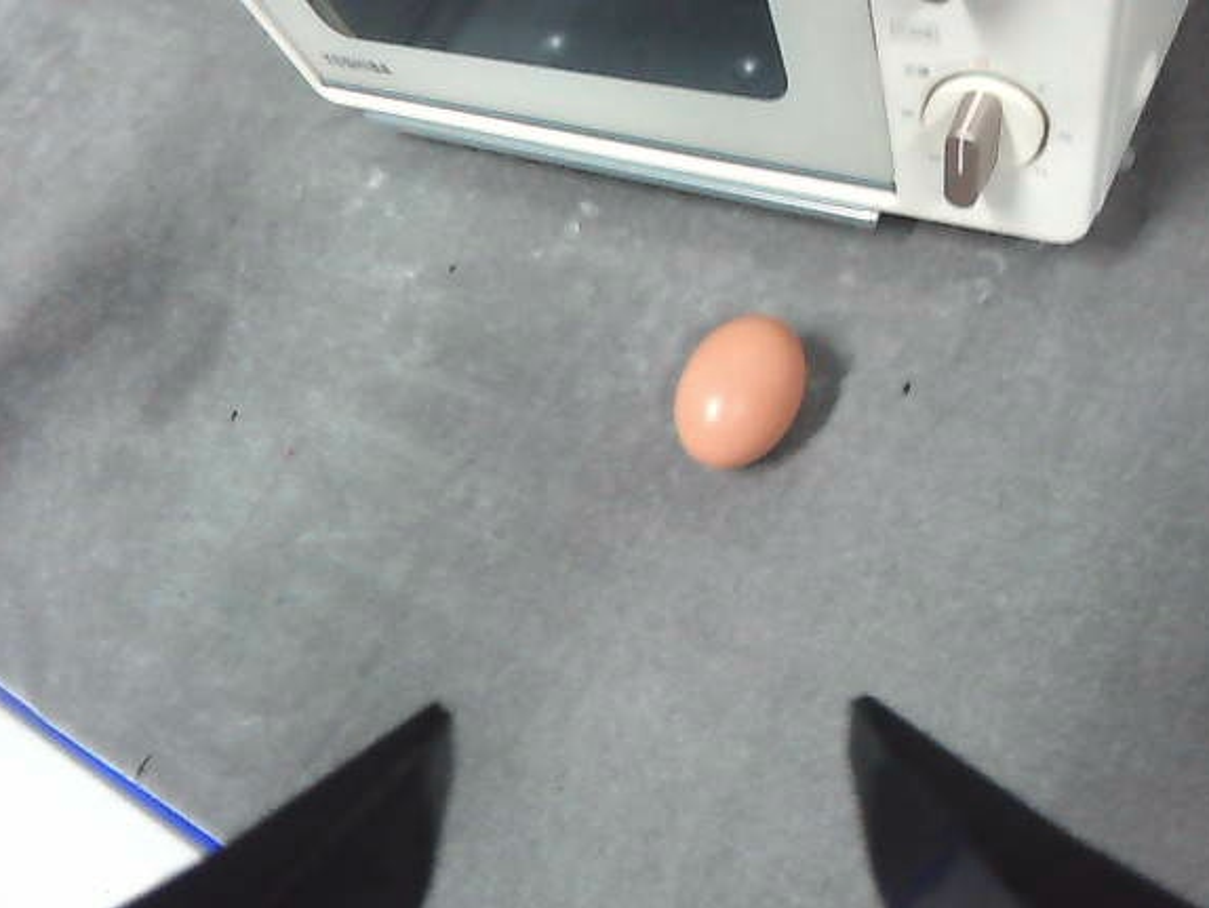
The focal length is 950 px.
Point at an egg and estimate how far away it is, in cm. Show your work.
Location: (742, 384)
Endpoints: (704, 464), (776, 319)
Span in the image = sqrt((776 - 704)^2 + (464 - 319)^2) = 162 px
True span: about 5.7 cm
Depth = focal length * true span / span in the image = 950 * 5.7 / 162 = 33.4 cm
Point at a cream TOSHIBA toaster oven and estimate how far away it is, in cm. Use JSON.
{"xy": [976, 114], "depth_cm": 26.7}
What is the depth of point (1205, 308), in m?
0.319
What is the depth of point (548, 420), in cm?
38.7
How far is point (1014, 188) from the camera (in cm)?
29.9
